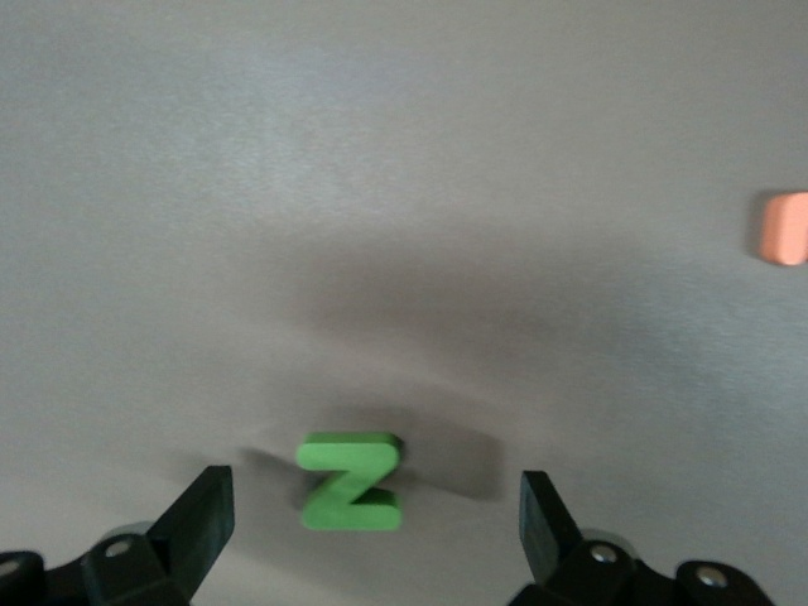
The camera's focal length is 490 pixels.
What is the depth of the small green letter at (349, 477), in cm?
15.8
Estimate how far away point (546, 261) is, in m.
0.147
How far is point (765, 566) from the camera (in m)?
0.159
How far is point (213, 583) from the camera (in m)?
0.167
